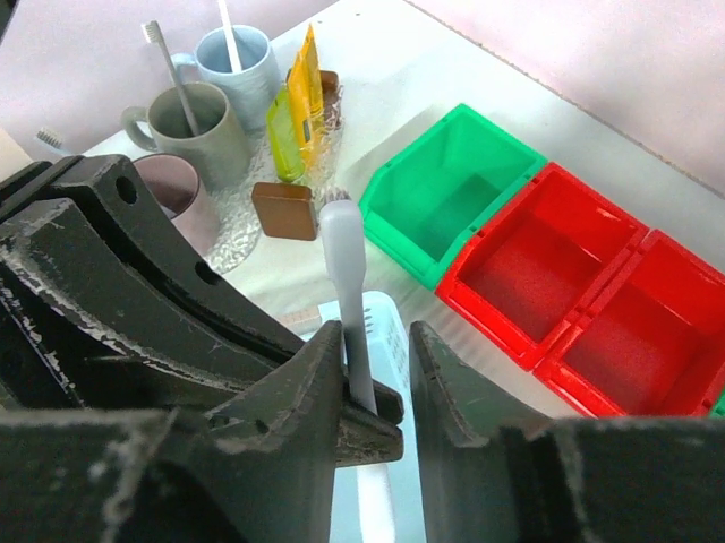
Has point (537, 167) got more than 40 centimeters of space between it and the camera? yes
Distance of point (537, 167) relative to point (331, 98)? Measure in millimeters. 251
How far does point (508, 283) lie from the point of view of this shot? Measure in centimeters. 52.1
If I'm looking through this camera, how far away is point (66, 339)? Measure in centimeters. 11.7
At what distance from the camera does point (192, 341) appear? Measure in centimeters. 13.0
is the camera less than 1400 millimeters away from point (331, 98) yes
